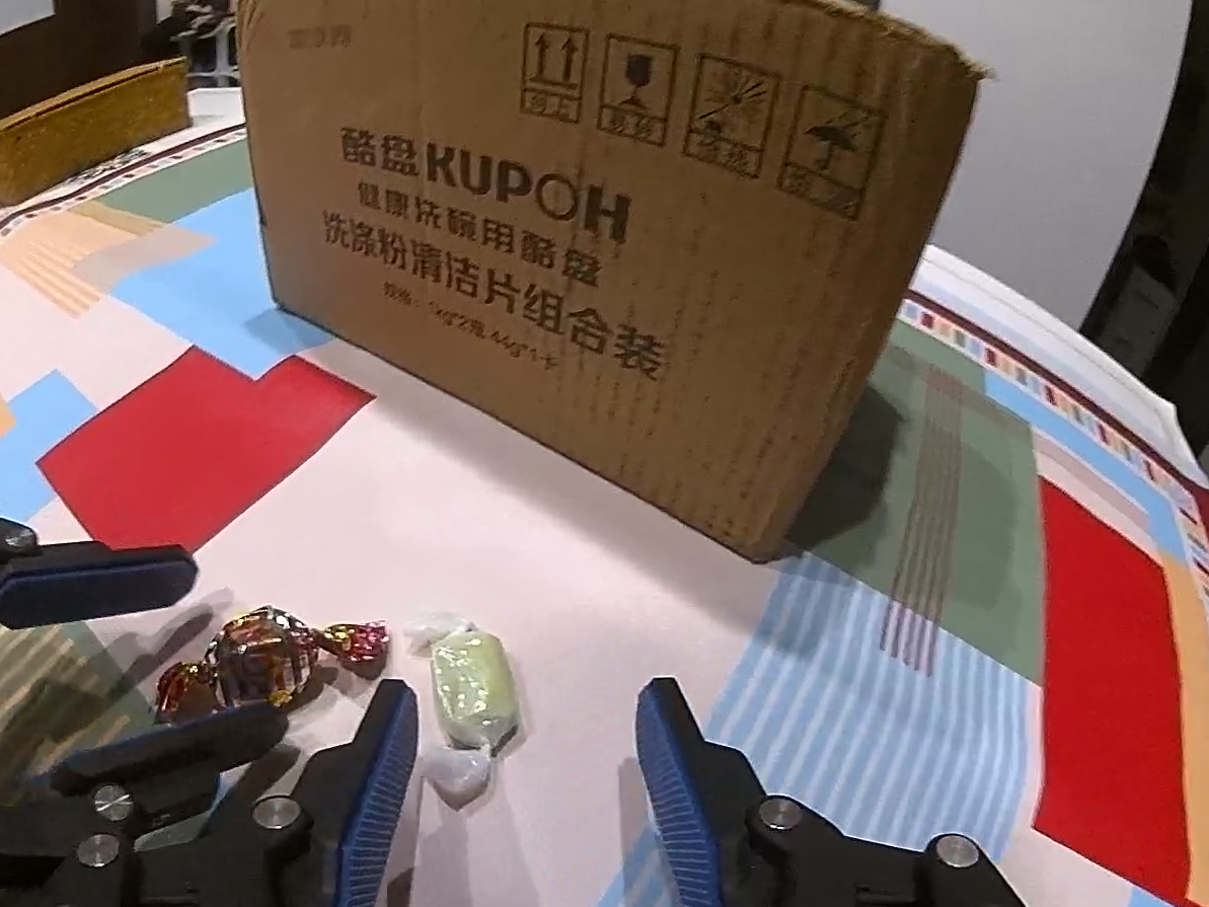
If the wrist turned the camera toward the woven tan box at <80, 127>, would it be turning left or right?
=> left
Which direction of camera yaw, right or left, would bring the woven tan box at <80, 127> closer to the middle of the image?
=> left
